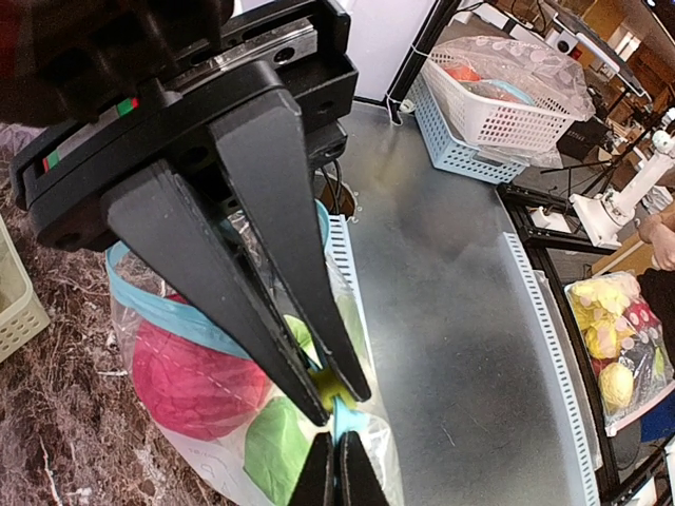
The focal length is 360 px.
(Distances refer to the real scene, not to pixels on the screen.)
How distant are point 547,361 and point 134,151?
626 mm

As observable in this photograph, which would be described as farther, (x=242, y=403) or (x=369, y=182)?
(x=369, y=182)

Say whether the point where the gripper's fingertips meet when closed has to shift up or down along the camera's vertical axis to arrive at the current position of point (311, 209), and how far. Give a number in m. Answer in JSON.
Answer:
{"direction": "up", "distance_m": 0.064}

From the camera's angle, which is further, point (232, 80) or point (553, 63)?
point (553, 63)

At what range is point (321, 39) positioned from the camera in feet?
0.299

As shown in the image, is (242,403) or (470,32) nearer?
(242,403)

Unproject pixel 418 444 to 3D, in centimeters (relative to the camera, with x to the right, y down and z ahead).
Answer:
(10.4, 21.9, 37.1)

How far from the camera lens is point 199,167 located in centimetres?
8.6

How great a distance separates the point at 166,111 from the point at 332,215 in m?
0.450

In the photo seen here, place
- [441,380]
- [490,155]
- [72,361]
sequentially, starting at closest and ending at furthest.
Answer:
[72,361], [441,380], [490,155]

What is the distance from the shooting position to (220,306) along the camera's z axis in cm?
7.9

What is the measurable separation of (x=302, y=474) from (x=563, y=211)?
93.5 centimetres

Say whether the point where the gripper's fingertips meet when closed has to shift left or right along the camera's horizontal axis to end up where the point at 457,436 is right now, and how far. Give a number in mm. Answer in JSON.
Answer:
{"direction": "right", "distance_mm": 156}

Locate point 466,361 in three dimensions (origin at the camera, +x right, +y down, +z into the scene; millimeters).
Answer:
(188, 145, 455)

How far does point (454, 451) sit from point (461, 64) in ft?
2.121

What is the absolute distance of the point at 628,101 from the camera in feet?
10.743

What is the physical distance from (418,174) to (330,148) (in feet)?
1.809

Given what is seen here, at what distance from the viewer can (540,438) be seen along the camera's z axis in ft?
1.376

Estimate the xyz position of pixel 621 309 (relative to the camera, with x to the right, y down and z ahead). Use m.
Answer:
(0.558, 0.104, 0.526)

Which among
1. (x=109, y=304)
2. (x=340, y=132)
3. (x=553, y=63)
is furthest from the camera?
(x=553, y=63)

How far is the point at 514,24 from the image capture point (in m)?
0.525

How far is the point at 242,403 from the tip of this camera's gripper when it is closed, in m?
0.055

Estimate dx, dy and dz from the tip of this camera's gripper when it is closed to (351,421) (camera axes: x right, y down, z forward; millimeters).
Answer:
(4, -8, 1)

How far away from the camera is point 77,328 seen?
31.8cm

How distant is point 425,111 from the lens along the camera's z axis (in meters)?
0.699

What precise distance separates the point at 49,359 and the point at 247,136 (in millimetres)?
374

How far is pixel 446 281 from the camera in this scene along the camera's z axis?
0.519 m
